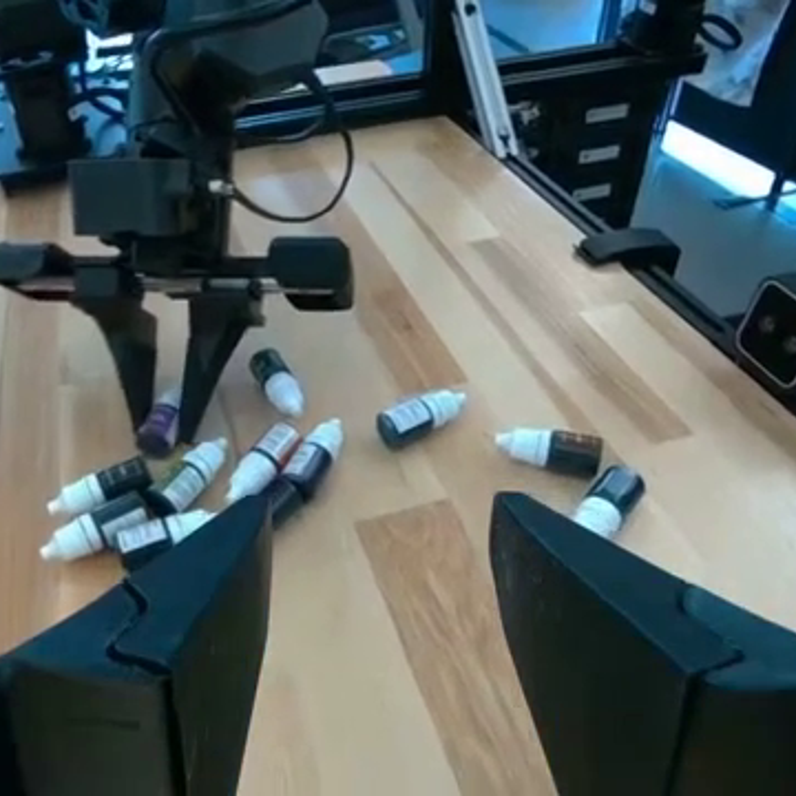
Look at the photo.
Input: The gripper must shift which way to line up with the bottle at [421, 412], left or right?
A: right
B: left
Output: A
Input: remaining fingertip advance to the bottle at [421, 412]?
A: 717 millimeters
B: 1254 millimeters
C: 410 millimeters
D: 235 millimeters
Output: D
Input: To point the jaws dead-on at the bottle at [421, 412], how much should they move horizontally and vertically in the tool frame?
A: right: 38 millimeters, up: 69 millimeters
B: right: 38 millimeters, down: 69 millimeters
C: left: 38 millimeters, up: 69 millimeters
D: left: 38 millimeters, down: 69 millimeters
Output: B
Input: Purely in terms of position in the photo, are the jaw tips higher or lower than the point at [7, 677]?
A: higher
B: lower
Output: A
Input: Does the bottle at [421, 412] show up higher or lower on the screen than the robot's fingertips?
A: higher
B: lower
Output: A
